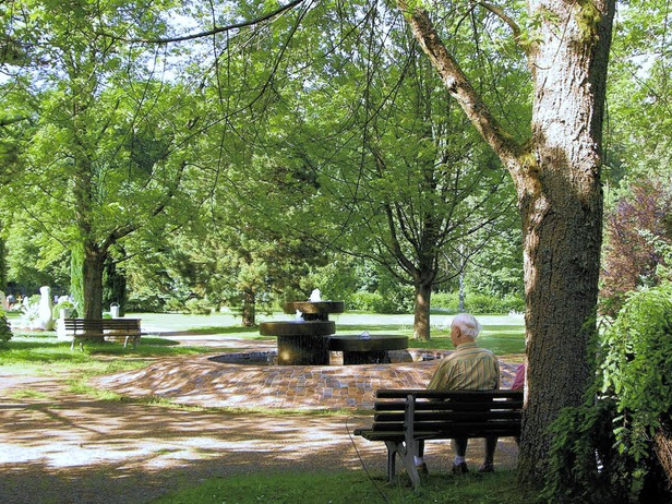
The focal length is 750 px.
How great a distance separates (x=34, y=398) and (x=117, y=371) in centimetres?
328

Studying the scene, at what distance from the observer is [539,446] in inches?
195

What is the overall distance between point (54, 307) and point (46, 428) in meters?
24.1

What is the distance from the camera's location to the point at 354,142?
1728 centimetres

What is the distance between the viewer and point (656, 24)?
17.4m

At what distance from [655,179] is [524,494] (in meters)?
23.0

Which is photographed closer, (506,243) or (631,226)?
(631,226)

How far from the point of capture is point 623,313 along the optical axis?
14.0ft

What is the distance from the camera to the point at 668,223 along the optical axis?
71.8 feet

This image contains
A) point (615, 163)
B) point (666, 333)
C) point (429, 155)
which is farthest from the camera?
point (615, 163)

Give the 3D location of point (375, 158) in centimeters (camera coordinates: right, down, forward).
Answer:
(87, -203, 1630)

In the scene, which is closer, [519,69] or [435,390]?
[435,390]

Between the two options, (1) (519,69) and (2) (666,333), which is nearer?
(2) (666,333)

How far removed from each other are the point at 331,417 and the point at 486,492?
482 centimetres

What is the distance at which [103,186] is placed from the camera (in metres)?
20.9

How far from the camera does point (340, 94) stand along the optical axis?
15.2 metres

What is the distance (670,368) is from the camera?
4.05 meters

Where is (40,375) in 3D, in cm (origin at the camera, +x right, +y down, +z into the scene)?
(-577, 242, 1464)

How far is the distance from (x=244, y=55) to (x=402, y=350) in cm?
827

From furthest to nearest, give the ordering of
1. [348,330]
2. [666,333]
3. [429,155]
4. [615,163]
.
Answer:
[615,163]
[348,330]
[429,155]
[666,333]

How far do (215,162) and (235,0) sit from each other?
157 inches

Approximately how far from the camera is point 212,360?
45.4 feet

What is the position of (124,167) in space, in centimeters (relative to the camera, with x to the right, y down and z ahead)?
(-547, -219, 1940)
